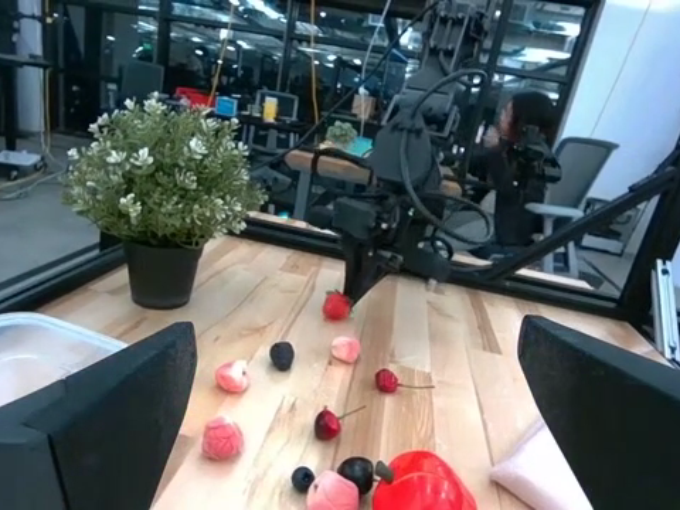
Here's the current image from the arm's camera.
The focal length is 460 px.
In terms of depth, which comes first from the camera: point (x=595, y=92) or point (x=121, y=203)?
Point (x=121, y=203)
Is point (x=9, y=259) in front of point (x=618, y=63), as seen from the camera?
Yep
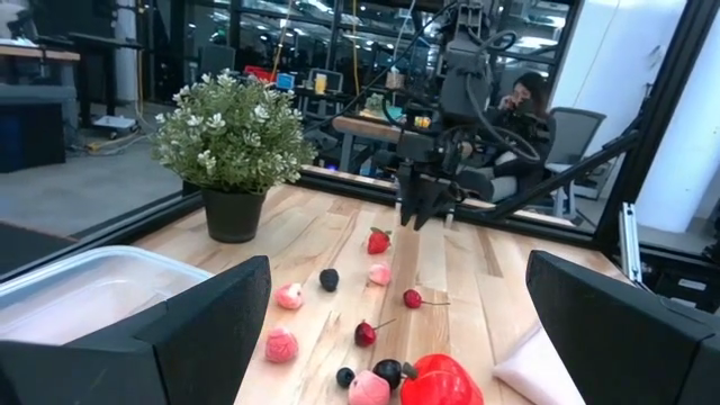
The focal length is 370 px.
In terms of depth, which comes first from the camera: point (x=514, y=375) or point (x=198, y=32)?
Point (x=514, y=375)
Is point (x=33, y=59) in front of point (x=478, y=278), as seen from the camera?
Nope
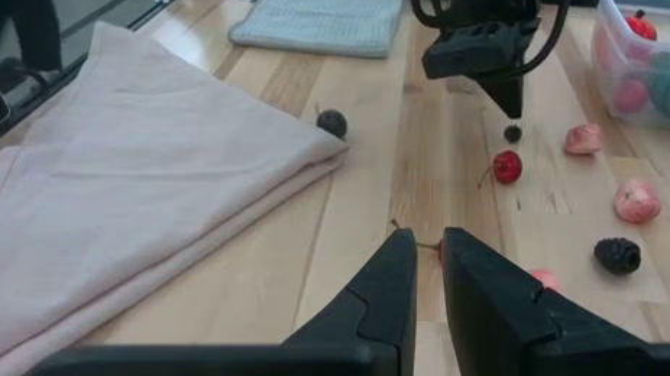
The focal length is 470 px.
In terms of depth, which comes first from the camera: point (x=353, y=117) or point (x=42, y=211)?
Point (x=42, y=211)
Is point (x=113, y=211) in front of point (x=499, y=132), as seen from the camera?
Yep
